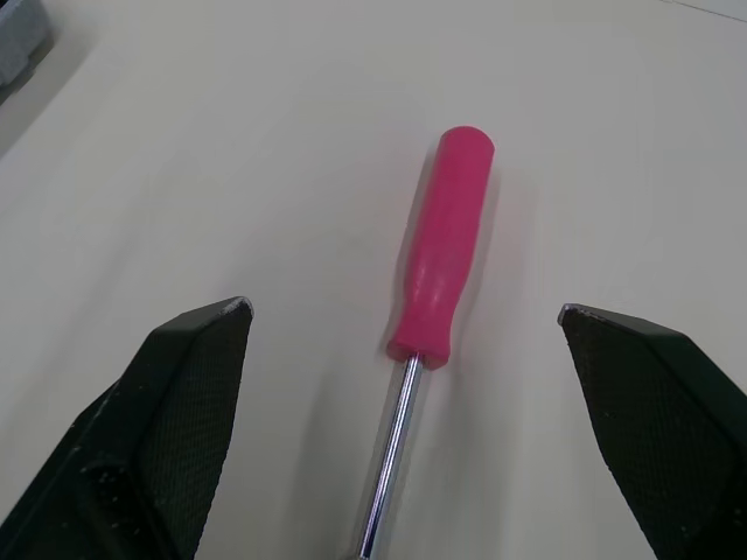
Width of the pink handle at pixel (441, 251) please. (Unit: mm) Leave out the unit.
20
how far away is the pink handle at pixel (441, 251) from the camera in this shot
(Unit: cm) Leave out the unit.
14.8
